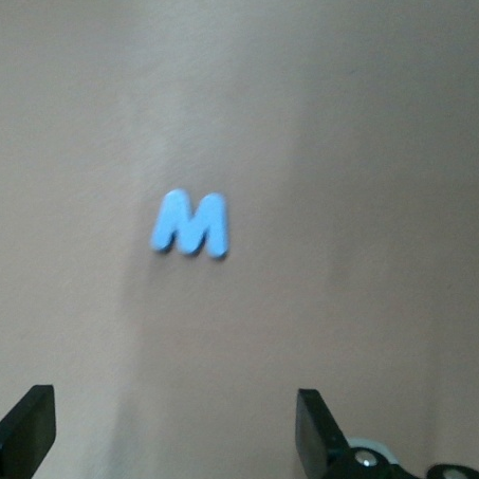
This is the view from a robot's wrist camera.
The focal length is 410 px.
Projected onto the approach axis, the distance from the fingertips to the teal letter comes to 5.4 centimetres.
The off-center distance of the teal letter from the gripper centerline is 0.3 centimetres left.
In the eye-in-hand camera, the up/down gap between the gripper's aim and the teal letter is 7.3 centimetres up.
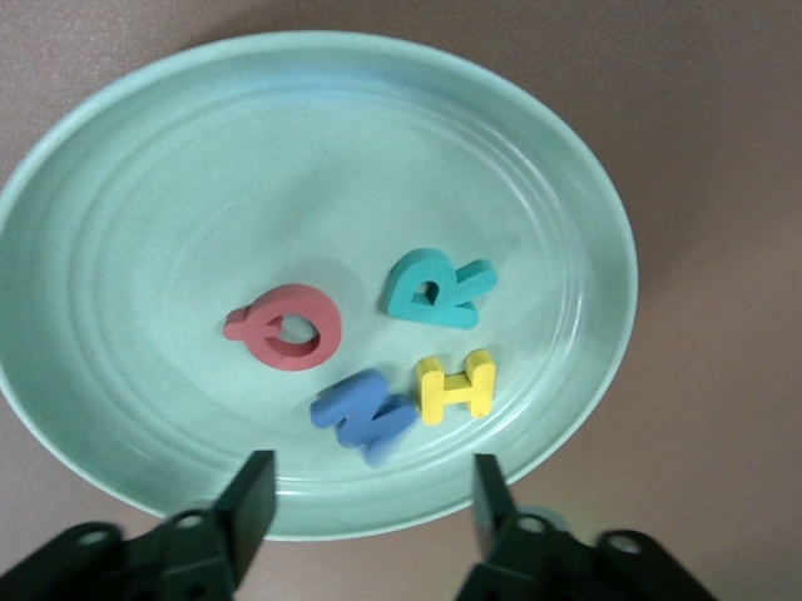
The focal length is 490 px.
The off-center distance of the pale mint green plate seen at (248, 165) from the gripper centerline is 3.4 centimetres left.
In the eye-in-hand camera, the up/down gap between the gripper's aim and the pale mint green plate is 10.4 centimetres up.
